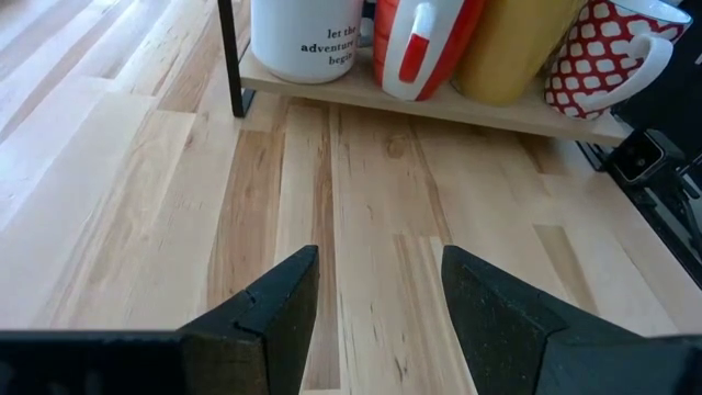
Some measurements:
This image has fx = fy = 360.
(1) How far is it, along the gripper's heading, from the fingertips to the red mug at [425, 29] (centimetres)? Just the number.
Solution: 20.5
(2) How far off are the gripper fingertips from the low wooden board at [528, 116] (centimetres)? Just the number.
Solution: 32.3
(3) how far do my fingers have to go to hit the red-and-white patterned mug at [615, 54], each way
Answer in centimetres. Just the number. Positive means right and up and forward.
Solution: (22.2, 7.1, 24.2)
